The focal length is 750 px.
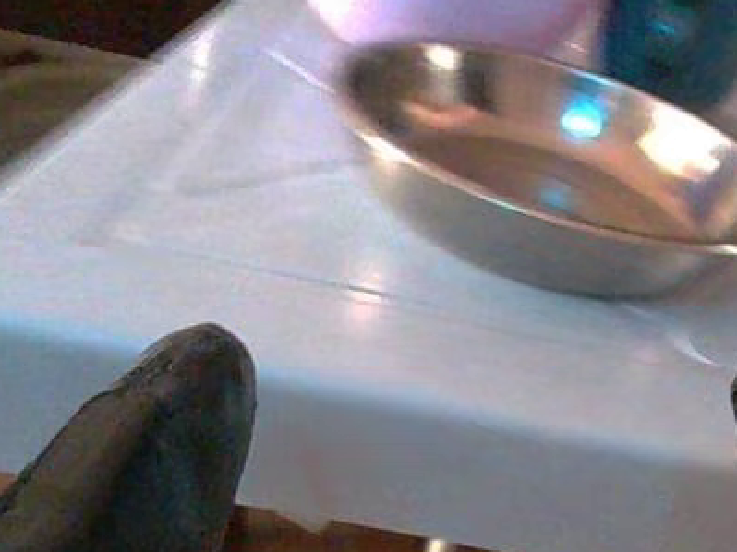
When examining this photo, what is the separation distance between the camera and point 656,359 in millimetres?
163

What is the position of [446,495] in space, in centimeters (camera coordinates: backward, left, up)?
(-14.7, -1.6, -4.5)

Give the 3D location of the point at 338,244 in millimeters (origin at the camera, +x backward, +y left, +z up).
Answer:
(-185, 7, 7)

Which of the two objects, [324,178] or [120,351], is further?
[324,178]

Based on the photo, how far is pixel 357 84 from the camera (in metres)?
0.238

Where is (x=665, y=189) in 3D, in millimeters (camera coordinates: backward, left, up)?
(-246, -101, 29)

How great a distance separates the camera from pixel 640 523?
14.4 centimetres

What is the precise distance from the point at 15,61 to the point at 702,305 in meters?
1.113

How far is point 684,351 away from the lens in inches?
6.63

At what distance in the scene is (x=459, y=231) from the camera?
18.8 centimetres

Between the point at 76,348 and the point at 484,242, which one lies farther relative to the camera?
the point at 484,242

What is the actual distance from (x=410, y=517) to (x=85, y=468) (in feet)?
0.312

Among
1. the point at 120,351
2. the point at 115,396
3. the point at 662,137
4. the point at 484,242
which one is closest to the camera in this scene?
the point at 115,396

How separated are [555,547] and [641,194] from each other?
14.1 centimetres

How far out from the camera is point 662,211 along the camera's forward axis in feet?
0.791

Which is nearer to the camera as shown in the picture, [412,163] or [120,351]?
[120,351]

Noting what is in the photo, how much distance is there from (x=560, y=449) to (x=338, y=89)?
0.127 metres

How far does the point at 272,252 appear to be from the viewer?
17.6cm

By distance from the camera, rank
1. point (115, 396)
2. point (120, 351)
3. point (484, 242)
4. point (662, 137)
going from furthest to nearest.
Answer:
point (662, 137) → point (484, 242) → point (120, 351) → point (115, 396)

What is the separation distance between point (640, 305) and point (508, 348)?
1.98 inches

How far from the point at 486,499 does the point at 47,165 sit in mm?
133

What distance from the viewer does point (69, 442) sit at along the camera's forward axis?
0.233ft

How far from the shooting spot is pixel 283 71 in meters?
0.279
